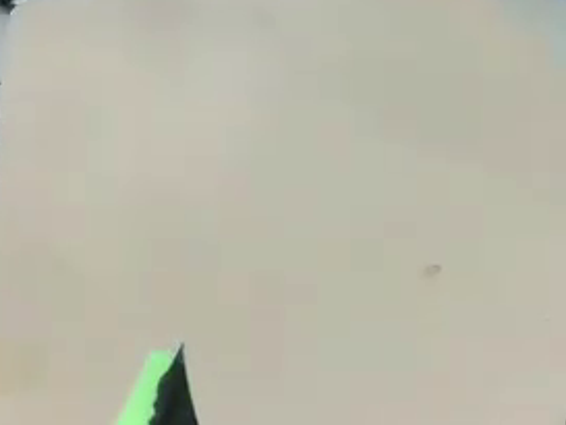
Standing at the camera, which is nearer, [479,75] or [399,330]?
[399,330]

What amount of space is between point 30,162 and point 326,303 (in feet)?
1.099

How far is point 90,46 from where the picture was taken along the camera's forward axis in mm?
839

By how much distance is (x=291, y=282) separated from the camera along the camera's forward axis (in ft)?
1.889

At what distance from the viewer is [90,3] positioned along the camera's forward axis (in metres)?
0.916

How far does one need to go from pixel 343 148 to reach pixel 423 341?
0.221m

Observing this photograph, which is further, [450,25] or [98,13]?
[98,13]

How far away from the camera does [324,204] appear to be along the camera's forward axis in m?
0.630

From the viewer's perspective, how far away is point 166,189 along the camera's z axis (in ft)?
2.165

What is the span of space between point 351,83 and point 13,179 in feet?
1.152

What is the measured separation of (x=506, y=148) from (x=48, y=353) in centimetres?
43.8

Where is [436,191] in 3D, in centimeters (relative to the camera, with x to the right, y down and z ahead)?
(13.2, -1.7, 62.8)

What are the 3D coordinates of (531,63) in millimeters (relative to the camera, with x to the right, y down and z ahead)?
(267, -159, 755)

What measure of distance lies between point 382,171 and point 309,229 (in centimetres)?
9.2

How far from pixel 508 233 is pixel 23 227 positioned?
42.1cm

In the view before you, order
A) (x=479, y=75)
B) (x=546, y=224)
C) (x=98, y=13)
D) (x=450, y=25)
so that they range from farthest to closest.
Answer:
1. (x=98, y=13)
2. (x=450, y=25)
3. (x=479, y=75)
4. (x=546, y=224)

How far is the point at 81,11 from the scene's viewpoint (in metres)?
0.901

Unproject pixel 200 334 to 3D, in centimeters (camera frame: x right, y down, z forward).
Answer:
(-6.2, 9.1, 54.7)

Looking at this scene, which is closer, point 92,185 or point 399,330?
point 399,330

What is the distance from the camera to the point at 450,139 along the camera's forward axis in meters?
0.677

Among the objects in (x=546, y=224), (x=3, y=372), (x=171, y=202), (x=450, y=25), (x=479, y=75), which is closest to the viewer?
(x=3, y=372)

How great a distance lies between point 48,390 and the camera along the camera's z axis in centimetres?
52.2

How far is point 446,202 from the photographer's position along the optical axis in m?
0.620
